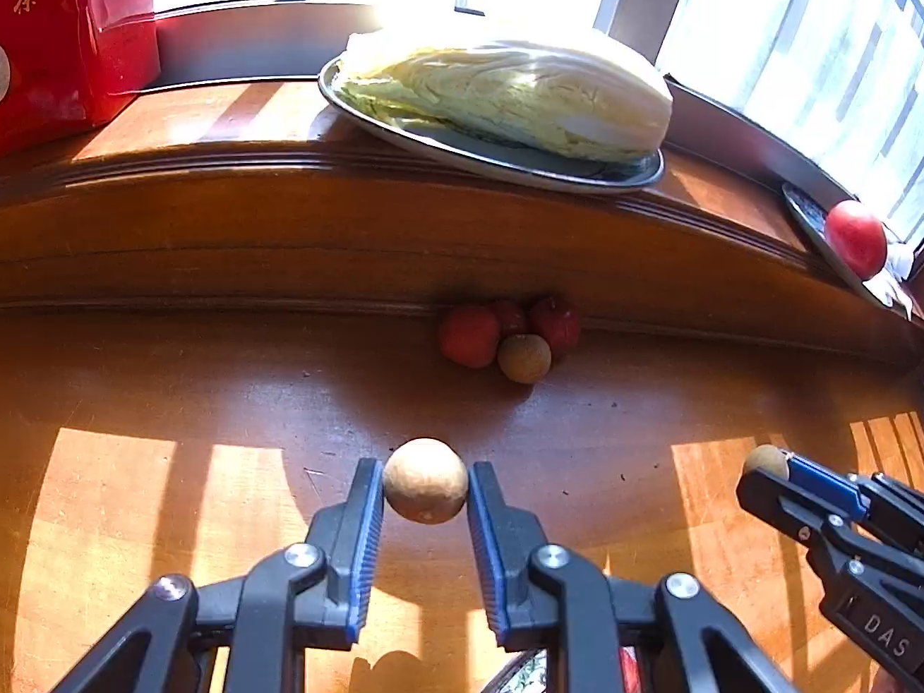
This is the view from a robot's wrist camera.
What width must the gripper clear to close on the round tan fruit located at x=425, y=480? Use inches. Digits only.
0.9
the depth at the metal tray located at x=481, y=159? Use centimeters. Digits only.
13.2
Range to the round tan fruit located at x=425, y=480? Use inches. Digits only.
4.3
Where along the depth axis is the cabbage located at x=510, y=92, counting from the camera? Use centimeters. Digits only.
14.6
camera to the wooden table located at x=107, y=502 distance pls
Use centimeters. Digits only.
15.6
